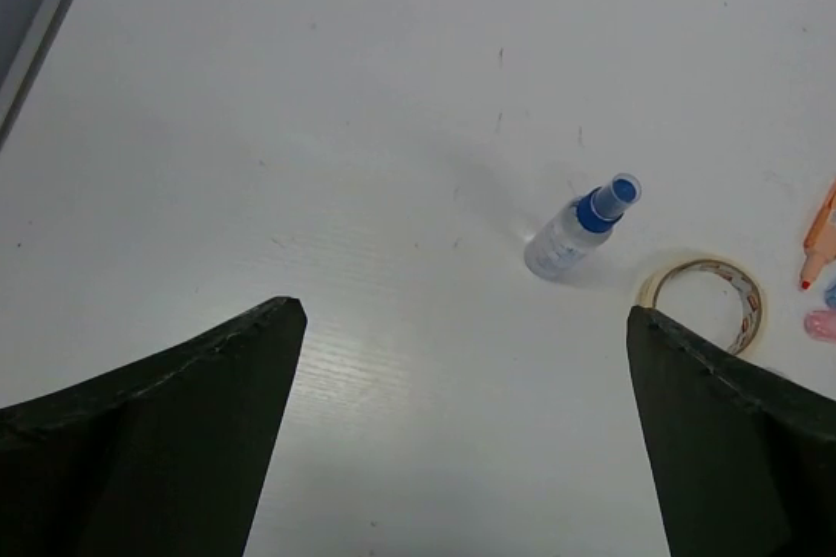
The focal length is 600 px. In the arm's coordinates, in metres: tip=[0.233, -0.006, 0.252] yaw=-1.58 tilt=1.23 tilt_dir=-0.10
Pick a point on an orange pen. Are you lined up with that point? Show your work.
Orange pen: pixel (830, 227)
Spot straight below the gripper: (386, 401)
Gap right in the picture ≈ 0.342 m
Gap up in the picture ≈ 0.141 m
Picture right, in the arm's axes = (cos(yaw), sin(yaw)) = (cos(-1.58), sin(-1.58)) = (-0.009, -1.000)
Picture up, in the arm's axes = (-sin(yaw), cos(yaw)) = (1.000, -0.009)
Move = gap right × picture right + gap up × picture up = 0.342 × (-0.009, -1.000) + 0.141 × (1.000, -0.009) = (0.138, -0.343) m
New position = tip + move = (0.233, -0.006) + (0.138, -0.343) = (0.371, -0.349) m
Distance to move = √(0.138² + (-0.343)²) = 0.370 m
Lined up (within 0.02 m)? 0.370 ≥ 0.02, so no
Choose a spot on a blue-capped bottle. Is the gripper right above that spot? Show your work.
Blue-capped bottle: pixel (579, 228)
Spot straight below the gripper: (386, 401)
Gap right in the picture ≈ 0.095 m
Gap up in the picture ≈ 0.089 m
Picture right, in the arm's axes = (cos(yaw), sin(yaw)) = (cos(-1.58), sin(-1.58)) = (-0.009, -1.000)
Picture up, in the arm's axes = (-sin(yaw), cos(yaw)) = (1.000, -0.009)
Move = gap right × picture right + gap up × picture up = 0.095 × (-0.009, -1.000) + 0.089 × (1.000, -0.009) = (0.088, -0.096) m
New position = tip + move = (0.233, -0.006) + (0.088, -0.096) = (0.321, -0.102) m
Distance to move = √(0.088² + (-0.096)²) = 0.130 m
Lined up (within 0.02 m)? 0.130 ≥ 0.02, so no
